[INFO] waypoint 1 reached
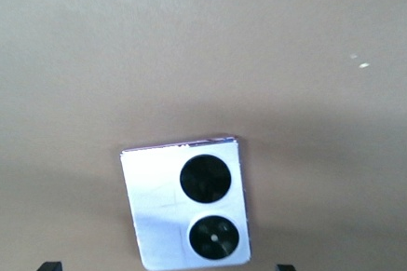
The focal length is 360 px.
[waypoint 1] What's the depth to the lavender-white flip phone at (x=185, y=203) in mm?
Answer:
233
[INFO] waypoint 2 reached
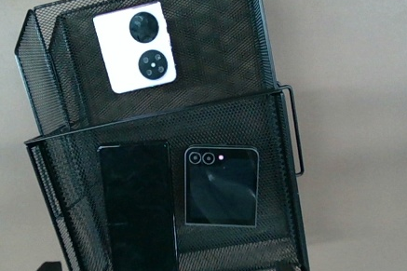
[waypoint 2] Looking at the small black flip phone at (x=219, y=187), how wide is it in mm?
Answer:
70
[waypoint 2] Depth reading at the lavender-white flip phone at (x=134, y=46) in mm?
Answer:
451
